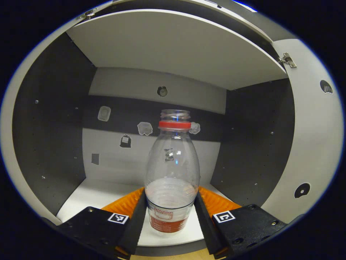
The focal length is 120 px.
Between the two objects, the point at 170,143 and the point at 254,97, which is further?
the point at 254,97

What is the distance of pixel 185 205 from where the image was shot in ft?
0.32

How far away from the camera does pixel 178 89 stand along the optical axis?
348mm

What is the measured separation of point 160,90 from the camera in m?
0.33

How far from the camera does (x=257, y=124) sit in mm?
259

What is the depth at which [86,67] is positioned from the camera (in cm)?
20.7

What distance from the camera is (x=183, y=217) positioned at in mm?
105

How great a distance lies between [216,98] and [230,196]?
401 millimetres

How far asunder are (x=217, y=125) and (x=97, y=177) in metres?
0.49

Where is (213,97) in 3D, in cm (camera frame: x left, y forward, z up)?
(-14.5, 38.3, 13.2)

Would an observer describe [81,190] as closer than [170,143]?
No

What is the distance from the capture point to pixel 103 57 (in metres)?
0.21

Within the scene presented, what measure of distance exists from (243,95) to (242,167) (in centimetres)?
26.1

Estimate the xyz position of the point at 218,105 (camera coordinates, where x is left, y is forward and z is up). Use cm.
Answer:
(-16.8, 39.3, 10.4)

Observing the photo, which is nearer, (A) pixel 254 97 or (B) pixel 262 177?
(B) pixel 262 177

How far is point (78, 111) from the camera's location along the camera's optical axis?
0.24 m

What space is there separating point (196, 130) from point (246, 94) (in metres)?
0.22
